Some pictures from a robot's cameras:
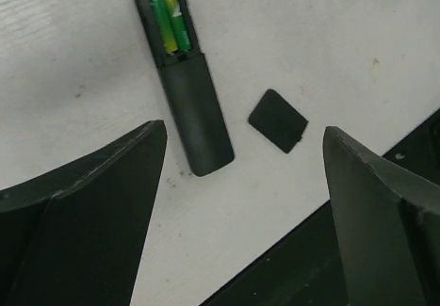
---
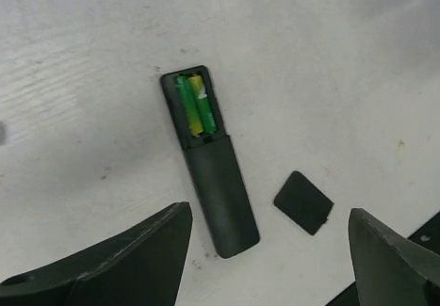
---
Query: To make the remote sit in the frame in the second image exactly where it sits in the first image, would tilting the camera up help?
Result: No.
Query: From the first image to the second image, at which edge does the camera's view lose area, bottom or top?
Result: Bottom.
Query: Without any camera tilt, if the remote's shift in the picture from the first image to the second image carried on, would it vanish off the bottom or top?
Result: Bottom.
